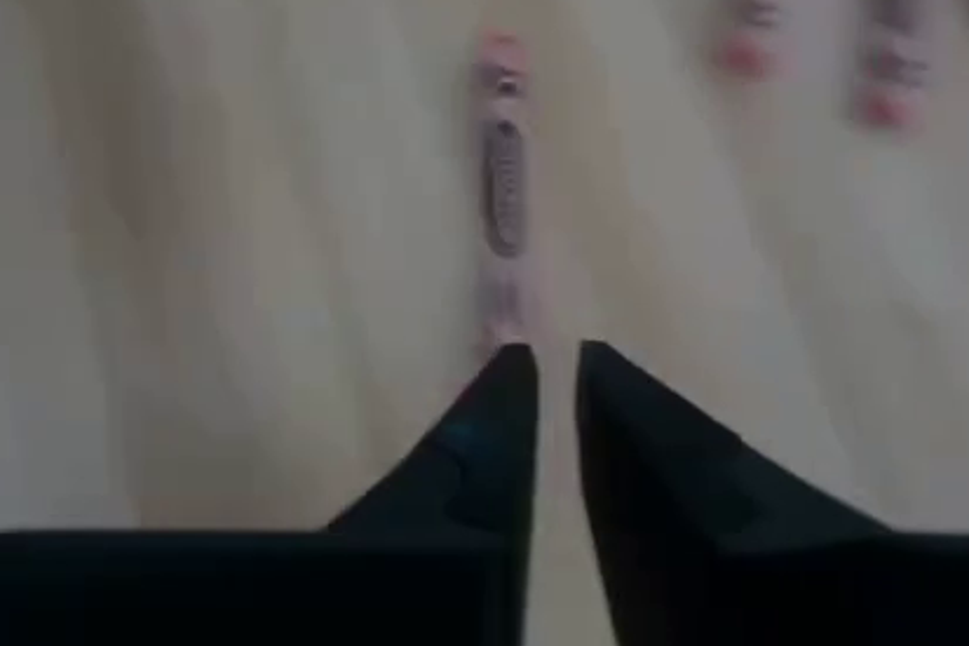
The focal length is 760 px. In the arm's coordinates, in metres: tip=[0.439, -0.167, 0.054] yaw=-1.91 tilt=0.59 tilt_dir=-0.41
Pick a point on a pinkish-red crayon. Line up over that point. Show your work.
Pinkish-red crayon: pixel (503, 193)
Where the gripper would land: (523, 390)
Error right in the picture ≈ -0.004 m
Error up in the picture ≈ 0.043 m
Picture right, in the arm's axes = (cos(yaw), sin(yaw)) = (cos(-1.91), sin(-1.91)) = (-0.333, -0.943)
Picture up, in the arm's axes = (-sin(yaw), cos(yaw)) = (0.943, -0.333)
Move = error right × picture right + error up × picture up = -0.004 × (-0.333, -0.943) + 0.043 × (0.943, -0.333) = (0.042, -0.011) m
New position = tip + move = (0.439, -0.167) + (0.042, -0.011) = (0.481, -0.178) m
Distance to move = √(0.042² + (-0.011)²) = 0.043 m
Lined up before the move (within 0.02 m)? 0.043 ≥ 0.02, so no
